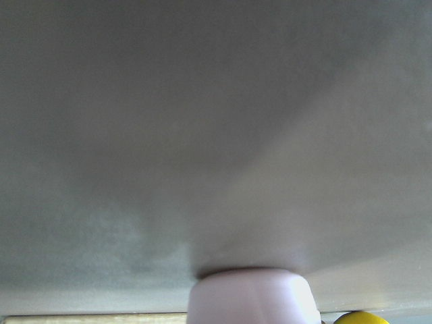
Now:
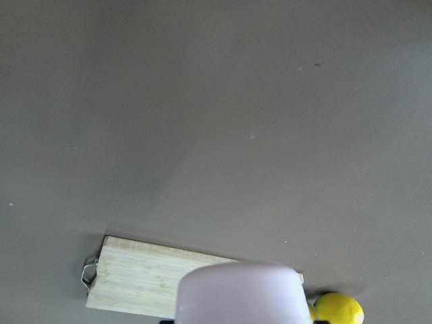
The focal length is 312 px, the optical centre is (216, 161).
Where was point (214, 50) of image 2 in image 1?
out of view
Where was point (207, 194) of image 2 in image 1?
[146, 293]
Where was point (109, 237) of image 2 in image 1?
[9, 321]
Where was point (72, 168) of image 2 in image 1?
out of view
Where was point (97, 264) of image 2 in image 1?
out of view
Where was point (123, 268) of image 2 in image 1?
out of view
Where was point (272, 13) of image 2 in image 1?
out of view
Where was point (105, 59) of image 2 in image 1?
out of view
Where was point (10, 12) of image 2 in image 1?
out of view
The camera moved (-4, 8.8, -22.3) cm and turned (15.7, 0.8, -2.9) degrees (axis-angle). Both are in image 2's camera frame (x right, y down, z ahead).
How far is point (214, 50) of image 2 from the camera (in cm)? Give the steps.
Same point in image 1: out of view, so can't triangulate
Depth ≈ 25.7 cm
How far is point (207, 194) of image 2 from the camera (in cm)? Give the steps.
Same point in image 1: (146, 293)
Lens distortion: small
Corrected for the turn = (146, 293) rotated by (-15.7, -0.8, 2.9) degrees = (118, 406)
Disparity in y = 406 - 194 = 212 px
Pixels from centre = 406 - 161 = 245 px
Depth = (focal length * move down - pixels from centre * move ahead) / disparity = (312 * 8.8 - 245 * (-22.3)) / 212 = (2745.6 - (-5463.5)) / 212 = 8209.1 / 212 = 38.7 cm
